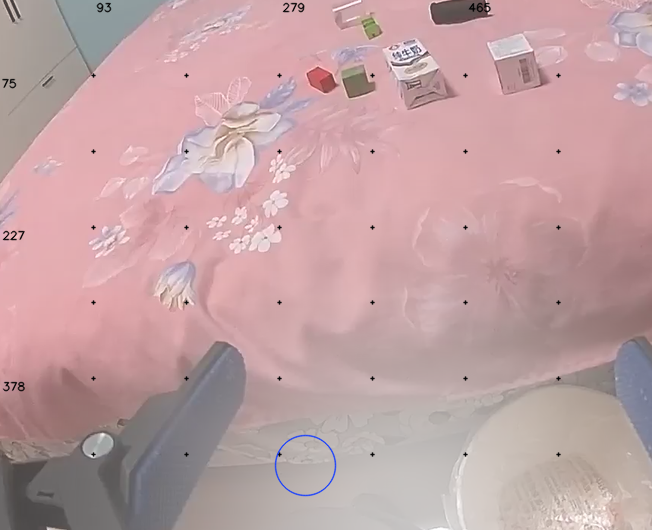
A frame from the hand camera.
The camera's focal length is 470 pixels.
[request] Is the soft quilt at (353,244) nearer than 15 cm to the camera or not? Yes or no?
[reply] no
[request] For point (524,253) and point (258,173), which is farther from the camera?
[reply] point (258,173)
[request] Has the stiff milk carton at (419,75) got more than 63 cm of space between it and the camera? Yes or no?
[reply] no
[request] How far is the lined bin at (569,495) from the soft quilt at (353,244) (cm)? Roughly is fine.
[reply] 56
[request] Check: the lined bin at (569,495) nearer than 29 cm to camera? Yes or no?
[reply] no
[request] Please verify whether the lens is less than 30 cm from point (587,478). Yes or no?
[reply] no
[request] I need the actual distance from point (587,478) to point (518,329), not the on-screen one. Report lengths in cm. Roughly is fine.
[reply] 43
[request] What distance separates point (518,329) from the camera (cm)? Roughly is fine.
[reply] 35
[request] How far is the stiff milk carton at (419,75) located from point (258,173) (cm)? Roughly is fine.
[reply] 20
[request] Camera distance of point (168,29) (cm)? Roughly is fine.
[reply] 129
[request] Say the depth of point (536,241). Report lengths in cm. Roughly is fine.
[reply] 33
